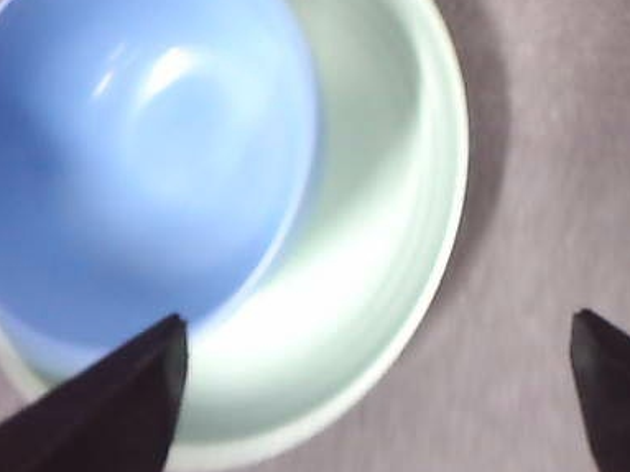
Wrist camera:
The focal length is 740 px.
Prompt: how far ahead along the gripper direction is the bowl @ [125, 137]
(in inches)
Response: 7.2 in or so.

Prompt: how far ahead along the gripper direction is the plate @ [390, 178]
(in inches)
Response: 5.6 in or so.

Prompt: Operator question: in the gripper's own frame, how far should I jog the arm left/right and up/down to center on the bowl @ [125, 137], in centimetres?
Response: The in-plane displacement from the gripper axis to the bowl @ [125, 137] amounts to 10.3 cm to the left and 2.9 cm down.

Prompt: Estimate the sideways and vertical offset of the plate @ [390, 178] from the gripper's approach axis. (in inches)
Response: Move 0.2 in to the right and 1.2 in down.

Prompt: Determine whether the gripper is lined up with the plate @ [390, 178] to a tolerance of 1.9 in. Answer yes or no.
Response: Yes

